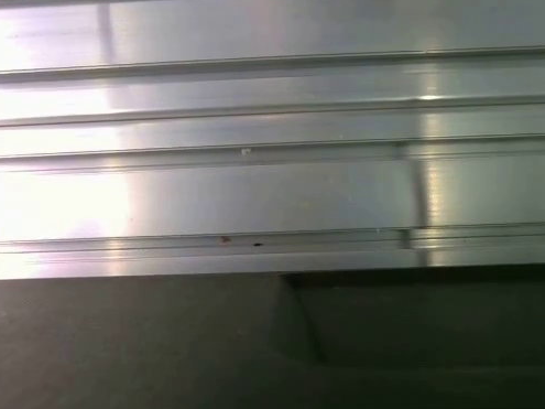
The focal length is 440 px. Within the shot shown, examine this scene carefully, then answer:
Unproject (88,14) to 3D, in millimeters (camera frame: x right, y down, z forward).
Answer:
(-78, -80, 186)

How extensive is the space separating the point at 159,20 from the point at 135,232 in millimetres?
97

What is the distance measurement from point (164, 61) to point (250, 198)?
7.2cm

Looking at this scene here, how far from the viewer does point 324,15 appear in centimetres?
18.6

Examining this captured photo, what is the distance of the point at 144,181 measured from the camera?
0.676 ft

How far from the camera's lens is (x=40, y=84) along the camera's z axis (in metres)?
0.192

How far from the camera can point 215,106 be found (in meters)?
0.193

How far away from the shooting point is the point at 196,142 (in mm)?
198

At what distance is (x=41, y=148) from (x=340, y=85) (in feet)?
0.457

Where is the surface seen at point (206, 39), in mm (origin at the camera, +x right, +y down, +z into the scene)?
(-28, -70, 187)

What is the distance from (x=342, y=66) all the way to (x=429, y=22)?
4.0 cm

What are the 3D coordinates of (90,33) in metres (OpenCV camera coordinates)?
(-0.077, -0.073, 0.187)

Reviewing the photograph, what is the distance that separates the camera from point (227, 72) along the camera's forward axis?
19.1 cm

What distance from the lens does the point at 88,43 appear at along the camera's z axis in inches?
7.41

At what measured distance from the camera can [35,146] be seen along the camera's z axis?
201mm

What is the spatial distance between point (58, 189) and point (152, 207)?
0.150ft

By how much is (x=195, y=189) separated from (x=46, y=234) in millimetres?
79

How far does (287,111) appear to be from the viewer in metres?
0.196
